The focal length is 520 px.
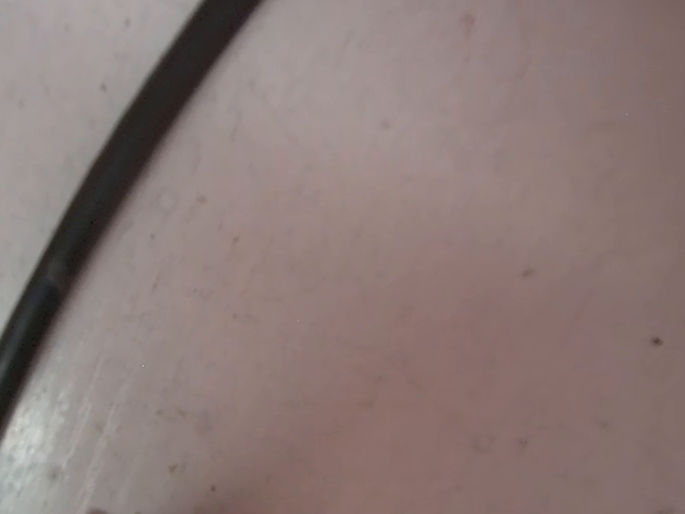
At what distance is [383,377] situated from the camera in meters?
0.088

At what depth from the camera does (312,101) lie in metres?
0.077

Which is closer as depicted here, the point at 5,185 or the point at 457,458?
the point at 5,185

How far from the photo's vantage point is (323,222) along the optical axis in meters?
0.080

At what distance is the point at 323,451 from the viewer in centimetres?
8.7

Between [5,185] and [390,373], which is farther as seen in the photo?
[390,373]

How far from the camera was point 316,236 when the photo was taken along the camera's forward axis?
0.080 meters

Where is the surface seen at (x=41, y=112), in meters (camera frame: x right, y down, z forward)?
(-0.041, -0.019, 0.066)

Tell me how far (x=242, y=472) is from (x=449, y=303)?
41 mm

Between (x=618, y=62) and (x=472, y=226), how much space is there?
0.026 metres

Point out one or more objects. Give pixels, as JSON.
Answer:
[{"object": "black cable", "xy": [35, 337]}]

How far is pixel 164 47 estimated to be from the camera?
0.228 ft

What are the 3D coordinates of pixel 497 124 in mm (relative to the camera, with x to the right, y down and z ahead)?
(20, -17, 85)

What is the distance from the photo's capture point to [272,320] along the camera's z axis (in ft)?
0.265

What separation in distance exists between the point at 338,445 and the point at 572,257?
0.144 feet

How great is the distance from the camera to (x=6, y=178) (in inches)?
2.60
